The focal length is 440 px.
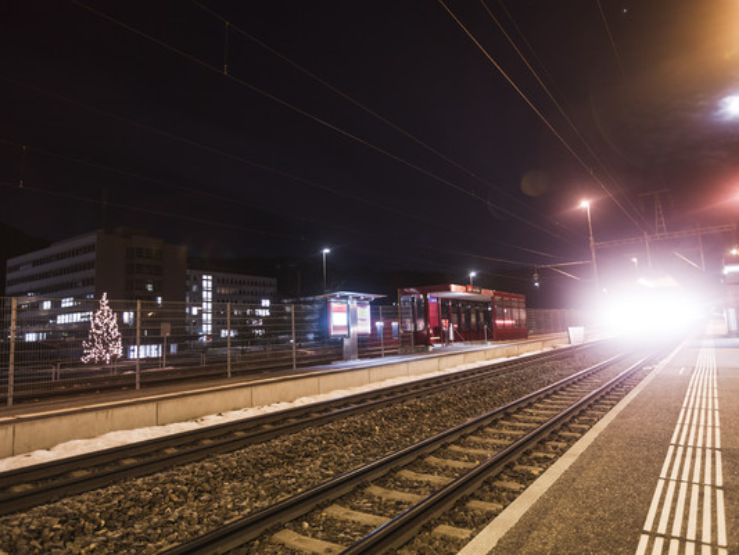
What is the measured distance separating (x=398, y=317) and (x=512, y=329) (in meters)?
11.5

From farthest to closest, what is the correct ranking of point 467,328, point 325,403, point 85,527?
point 467,328, point 325,403, point 85,527

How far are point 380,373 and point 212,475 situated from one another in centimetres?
896

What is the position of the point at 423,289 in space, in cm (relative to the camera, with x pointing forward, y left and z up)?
(2207, -273, -61)

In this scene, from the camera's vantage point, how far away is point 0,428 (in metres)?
6.90

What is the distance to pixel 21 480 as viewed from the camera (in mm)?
5662

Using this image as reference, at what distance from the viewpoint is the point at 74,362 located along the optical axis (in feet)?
38.8

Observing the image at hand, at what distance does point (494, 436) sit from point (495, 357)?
1501cm

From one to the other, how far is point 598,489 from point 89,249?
299 feet

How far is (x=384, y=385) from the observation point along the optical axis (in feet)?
44.1

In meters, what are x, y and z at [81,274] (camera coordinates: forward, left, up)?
(80.39, 51.01, 0.53)

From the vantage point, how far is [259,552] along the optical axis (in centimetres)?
376

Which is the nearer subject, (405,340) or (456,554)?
(456,554)

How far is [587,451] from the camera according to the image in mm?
6091

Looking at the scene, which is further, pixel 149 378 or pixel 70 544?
pixel 149 378

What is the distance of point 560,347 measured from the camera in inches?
1079

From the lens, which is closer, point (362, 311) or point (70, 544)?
point (70, 544)

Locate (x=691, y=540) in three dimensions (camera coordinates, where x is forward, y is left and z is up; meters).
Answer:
(3.52, -2.63, -2.15)

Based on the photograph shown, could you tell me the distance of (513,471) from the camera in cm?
556

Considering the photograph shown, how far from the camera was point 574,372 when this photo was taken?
1539cm

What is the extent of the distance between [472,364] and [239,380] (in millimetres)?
10747

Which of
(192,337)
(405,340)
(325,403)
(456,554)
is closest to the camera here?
(456,554)

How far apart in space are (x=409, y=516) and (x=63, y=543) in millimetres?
3141
